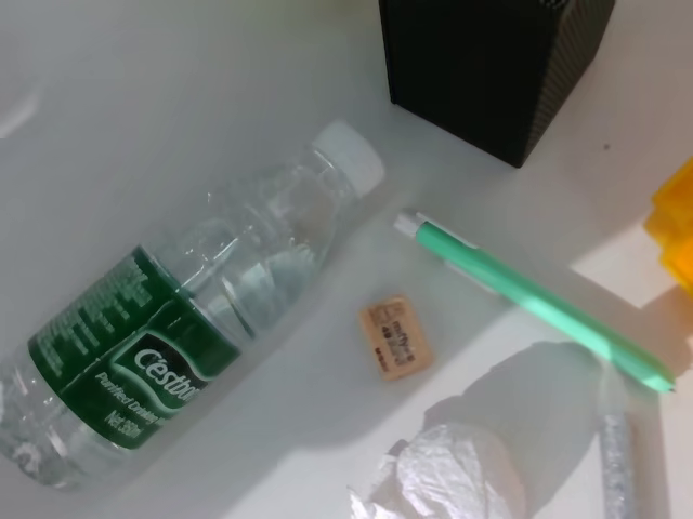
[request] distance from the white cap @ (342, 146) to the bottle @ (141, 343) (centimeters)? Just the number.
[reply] 11.3
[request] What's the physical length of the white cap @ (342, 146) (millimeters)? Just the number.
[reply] 33
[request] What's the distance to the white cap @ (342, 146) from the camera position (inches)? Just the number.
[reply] 10.9
